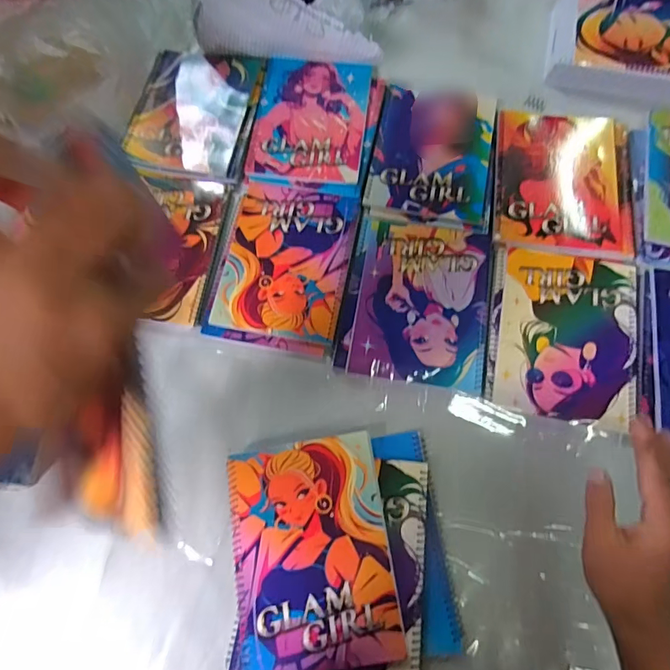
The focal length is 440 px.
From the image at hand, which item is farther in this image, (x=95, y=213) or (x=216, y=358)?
(x=216, y=358)

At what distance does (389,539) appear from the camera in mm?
414

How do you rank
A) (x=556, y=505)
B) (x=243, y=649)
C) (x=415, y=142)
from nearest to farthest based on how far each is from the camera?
(x=243, y=649), (x=556, y=505), (x=415, y=142)

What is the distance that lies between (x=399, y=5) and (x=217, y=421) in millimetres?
666

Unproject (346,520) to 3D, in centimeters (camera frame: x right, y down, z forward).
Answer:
(1.1, 17.8, 41.7)

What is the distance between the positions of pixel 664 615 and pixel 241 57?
2.509 ft

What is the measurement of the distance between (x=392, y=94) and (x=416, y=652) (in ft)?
2.12

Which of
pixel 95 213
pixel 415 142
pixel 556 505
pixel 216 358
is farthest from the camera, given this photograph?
pixel 415 142

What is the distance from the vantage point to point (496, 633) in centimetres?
40.8

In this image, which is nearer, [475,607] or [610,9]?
[475,607]

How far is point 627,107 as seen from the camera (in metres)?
0.58

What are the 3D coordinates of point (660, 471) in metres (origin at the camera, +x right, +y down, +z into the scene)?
(0.232, 0.097, 0.309)

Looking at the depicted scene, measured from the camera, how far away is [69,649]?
16.46 inches

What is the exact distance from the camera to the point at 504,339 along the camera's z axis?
1.590 ft

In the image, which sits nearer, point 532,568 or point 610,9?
point 532,568

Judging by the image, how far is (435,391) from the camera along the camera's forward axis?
1.543ft

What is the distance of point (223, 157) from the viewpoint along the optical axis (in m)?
0.58

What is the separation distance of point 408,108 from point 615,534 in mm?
532

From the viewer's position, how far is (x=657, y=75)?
55.8 centimetres

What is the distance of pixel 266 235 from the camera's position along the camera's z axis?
0.54 m

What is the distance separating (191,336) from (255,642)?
310mm

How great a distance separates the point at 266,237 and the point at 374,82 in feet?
0.92

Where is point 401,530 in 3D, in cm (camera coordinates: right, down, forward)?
(6.4, 18.8, 41.8)
